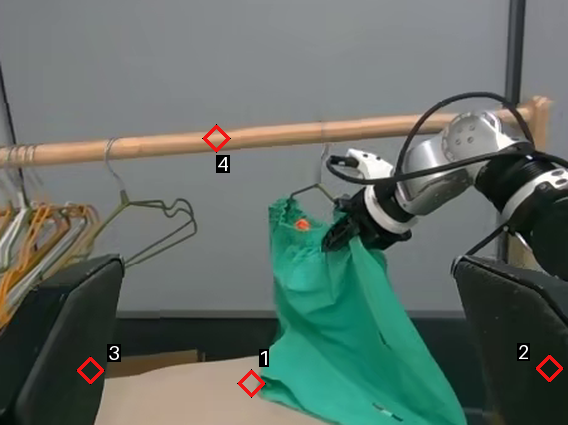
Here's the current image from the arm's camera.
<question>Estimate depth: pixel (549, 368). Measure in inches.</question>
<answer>The distance between the lens and pixel (549, 368) is 3.0 in.</answer>
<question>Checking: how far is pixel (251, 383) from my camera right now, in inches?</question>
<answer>Pixel (251, 383) lies at roughly 25.1 in from the camera.</answer>
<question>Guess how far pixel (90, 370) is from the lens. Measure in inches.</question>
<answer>Along the camera's viewing axis, pixel (90, 370) is 3.1 in out.</answer>
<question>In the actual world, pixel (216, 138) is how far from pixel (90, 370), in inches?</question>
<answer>A string stretched from pixel (216, 138) to pixel (90, 370) would measure 24.6 in.</answer>
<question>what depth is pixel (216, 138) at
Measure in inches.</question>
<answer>Pixel (216, 138) lies at roughly 27.1 in from the camera.</answer>
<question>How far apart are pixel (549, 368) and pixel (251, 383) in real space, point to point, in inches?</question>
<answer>The Euclidean distance from pixel (549, 368) to pixel (251, 383) measures 23.7 in.</answer>
